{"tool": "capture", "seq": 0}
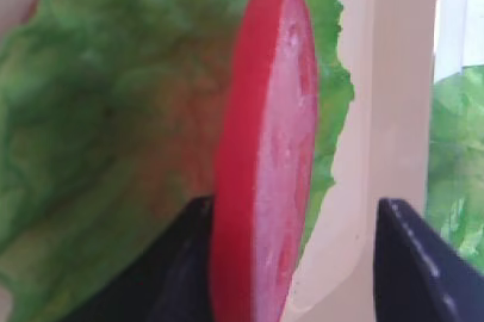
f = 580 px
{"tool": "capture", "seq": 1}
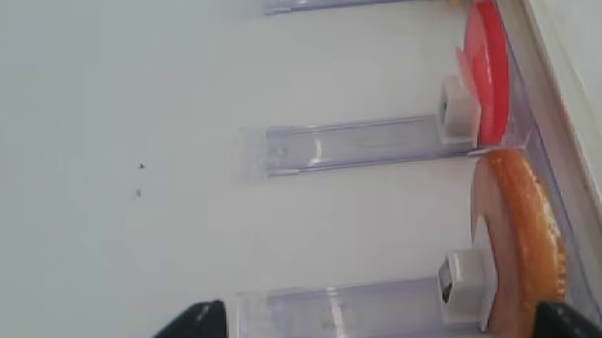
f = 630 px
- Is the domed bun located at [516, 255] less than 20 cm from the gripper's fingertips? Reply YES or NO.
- YES.
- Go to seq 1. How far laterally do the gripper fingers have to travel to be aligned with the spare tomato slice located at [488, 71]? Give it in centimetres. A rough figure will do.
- That's 6 cm to the right.
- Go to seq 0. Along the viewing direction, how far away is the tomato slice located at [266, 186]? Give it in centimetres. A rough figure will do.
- Around 10 cm.
